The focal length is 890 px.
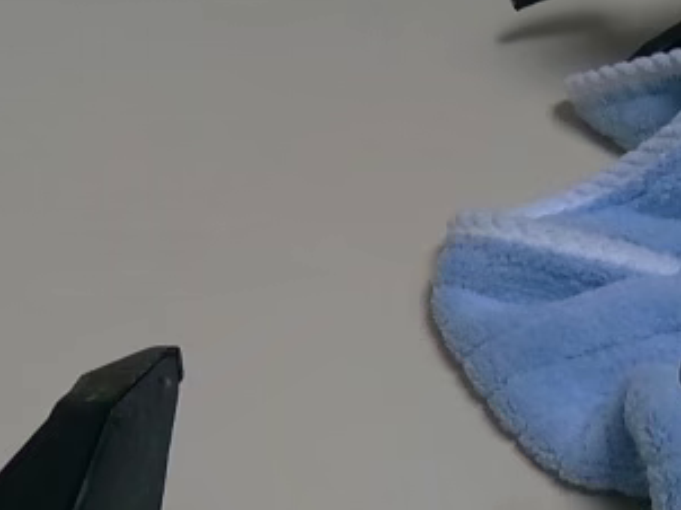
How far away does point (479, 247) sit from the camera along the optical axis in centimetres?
24.9

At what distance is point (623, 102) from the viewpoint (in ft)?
1.07

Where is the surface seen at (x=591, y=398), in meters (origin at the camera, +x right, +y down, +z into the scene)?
(0.061, 0.035, 0.213)

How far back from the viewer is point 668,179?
27.2 centimetres

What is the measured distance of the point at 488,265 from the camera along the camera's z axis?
0.25 meters

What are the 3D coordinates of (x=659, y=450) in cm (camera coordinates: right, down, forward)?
(6.8, 4.2, 18.8)

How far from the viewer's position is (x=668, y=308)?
227 mm

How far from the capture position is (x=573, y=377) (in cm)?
21.8

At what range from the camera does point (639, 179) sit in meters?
0.27

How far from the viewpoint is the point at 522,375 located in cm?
22.3

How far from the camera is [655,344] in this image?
221mm
